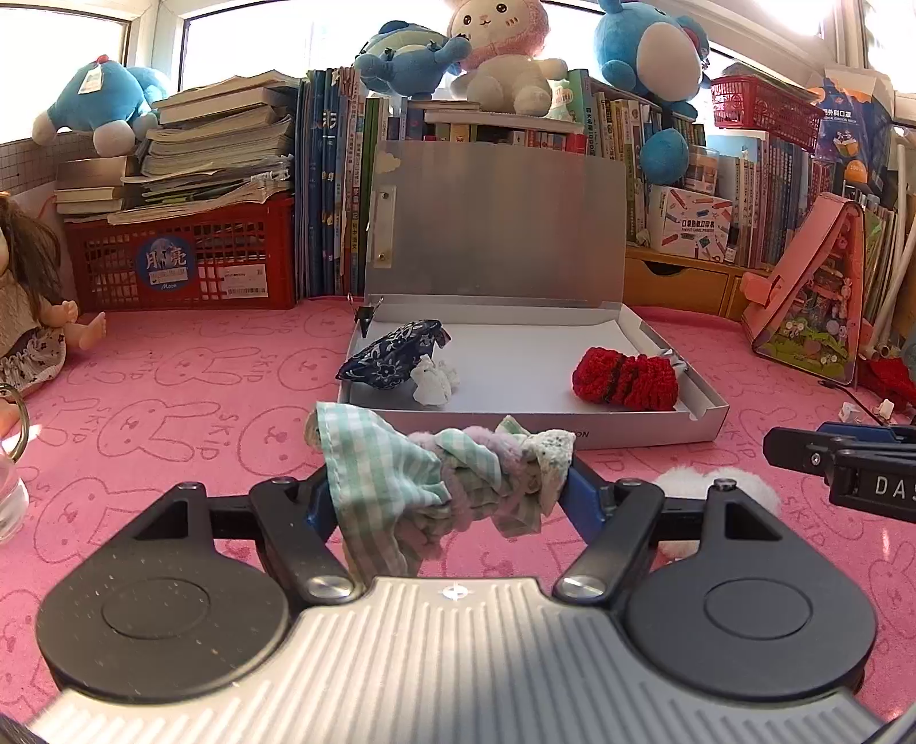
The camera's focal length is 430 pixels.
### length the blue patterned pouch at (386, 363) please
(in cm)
Roughly 6.8 cm.

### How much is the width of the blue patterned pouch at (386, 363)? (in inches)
Roughly 1.3 in.

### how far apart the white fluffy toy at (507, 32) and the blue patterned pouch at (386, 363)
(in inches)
Roughly 19.8 in.

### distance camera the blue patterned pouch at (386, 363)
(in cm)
Roughly 28.3 cm.

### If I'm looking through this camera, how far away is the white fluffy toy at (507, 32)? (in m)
Roughly 0.462 m.

